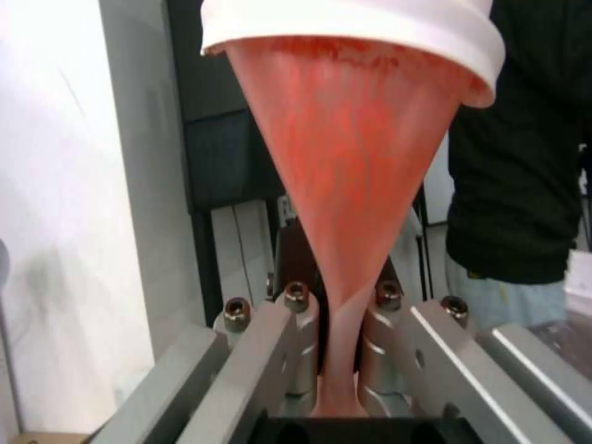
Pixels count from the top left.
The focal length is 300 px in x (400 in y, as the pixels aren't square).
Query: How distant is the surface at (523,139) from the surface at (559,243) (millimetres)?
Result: 223 millimetres
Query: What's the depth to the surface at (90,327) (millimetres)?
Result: 785 millimetres
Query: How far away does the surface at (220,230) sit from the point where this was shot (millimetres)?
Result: 942 millimetres
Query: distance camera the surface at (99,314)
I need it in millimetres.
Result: 771 millimetres
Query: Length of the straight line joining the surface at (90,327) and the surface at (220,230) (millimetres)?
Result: 392 millimetres
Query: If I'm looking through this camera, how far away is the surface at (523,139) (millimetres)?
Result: 730 millimetres
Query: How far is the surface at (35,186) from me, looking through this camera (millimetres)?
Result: 799 millimetres
